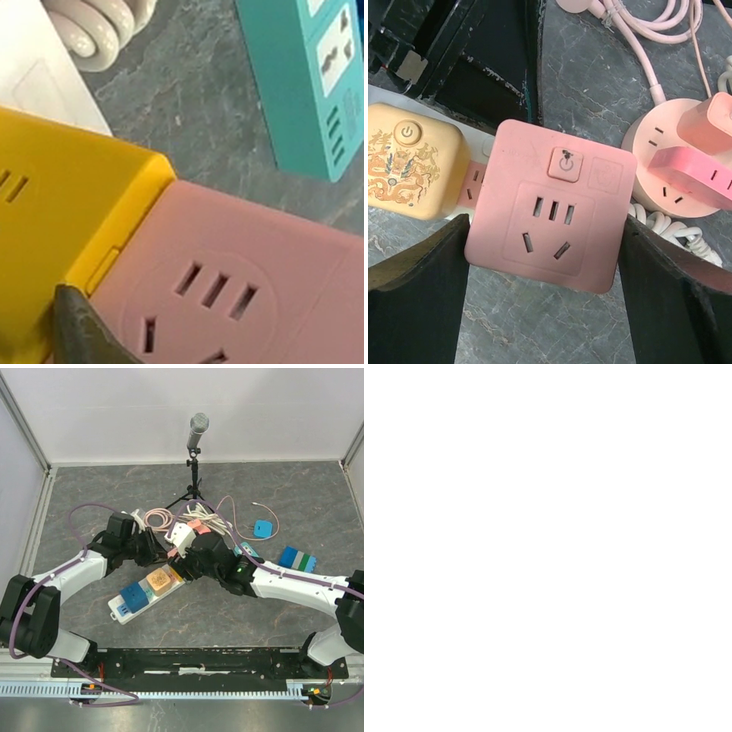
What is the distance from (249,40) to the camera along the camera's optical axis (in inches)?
14.19

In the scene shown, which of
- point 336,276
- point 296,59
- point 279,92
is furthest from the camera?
point 279,92

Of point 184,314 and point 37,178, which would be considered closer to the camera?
point 184,314

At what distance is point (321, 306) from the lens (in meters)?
0.137

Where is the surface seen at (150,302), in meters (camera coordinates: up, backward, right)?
(-0.024, -0.145, -0.006)

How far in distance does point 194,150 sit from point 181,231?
7.78 inches

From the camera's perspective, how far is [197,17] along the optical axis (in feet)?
1.061

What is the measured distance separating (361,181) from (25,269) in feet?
1.404

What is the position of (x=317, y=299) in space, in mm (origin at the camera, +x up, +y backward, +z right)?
(-21, -138, 24)

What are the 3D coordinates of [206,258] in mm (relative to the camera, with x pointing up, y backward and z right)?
(-15, -148, 4)

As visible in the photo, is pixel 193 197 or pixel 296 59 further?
pixel 296 59

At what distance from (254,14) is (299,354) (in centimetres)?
23.8

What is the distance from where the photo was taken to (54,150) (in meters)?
0.168

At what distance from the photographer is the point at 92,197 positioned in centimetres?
15.6

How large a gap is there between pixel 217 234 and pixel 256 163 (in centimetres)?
25.8

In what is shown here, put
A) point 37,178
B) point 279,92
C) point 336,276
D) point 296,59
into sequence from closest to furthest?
point 336,276 → point 37,178 → point 296,59 → point 279,92

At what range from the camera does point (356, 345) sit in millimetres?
131

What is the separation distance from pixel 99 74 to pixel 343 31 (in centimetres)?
14.8

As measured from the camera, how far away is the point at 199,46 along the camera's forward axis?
0.331 m

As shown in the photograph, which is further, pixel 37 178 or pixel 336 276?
pixel 37 178

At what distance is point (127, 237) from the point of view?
0.516 ft

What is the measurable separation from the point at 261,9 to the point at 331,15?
0.038m

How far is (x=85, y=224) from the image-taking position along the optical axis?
15.2 centimetres
